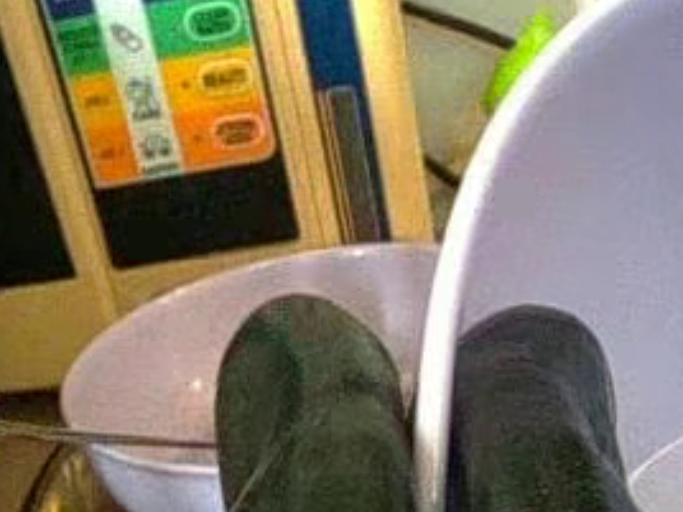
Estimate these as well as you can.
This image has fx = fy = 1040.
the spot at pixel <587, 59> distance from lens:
11 cm.
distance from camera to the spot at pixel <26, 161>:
37 cm.
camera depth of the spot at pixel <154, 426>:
31 cm.
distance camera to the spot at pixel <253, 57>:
35 cm.
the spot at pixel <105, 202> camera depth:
37 cm.
